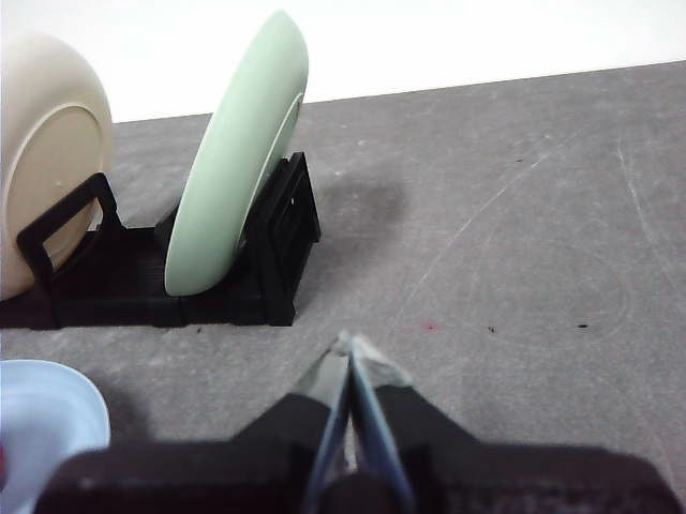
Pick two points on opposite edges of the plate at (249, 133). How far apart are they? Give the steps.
Physical size ≈ 17.3 cm
Edges: (172, 294), (298, 31)
Size in the image = √((298 - 172)² + (294 - 31)²) = 292 px
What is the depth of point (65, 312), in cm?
35.3
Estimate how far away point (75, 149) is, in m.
0.360
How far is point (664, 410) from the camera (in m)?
0.237
